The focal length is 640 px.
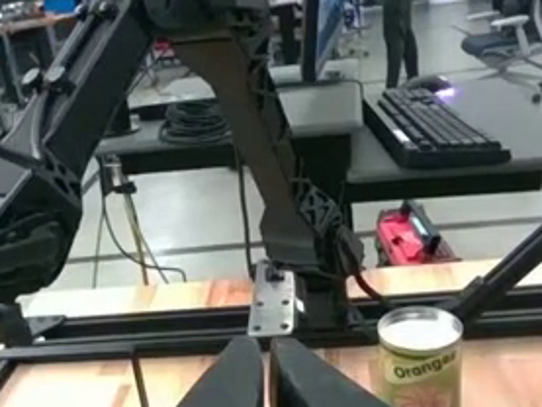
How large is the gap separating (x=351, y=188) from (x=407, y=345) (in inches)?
21.31

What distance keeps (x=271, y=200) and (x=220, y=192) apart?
3040 mm

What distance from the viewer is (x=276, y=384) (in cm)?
8.8

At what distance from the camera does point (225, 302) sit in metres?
0.785

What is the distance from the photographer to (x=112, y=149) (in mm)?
1066

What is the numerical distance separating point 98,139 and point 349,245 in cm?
33.8

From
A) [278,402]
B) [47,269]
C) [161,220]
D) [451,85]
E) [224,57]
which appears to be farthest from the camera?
[161,220]

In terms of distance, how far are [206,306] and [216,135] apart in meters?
0.350

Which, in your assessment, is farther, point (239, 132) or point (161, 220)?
point (161, 220)

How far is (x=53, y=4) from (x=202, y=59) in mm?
5404

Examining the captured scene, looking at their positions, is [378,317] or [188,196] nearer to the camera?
[378,317]

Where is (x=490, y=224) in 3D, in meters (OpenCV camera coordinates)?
(0.884, 0.090, 2.681)

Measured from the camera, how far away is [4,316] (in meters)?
0.334

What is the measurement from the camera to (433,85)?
1439mm

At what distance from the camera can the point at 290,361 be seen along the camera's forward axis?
3.69 inches

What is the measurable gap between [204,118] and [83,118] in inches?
27.74

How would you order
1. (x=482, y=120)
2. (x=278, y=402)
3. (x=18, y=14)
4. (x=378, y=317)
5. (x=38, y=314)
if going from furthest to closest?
1. (x=18, y=14)
2. (x=482, y=120)
3. (x=38, y=314)
4. (x=378, y=317)
5. (x=278, y=402)

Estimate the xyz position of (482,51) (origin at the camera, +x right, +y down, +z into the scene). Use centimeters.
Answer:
(141.7, -101.8, 455.1)

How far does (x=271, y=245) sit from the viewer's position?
2.146ft

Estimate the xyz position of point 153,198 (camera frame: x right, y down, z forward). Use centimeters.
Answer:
(-68.8, -2.5, 365.2)

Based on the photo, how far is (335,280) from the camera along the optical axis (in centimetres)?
68.2

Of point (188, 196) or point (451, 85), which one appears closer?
point (451, 85)

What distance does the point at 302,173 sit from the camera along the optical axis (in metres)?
0.603
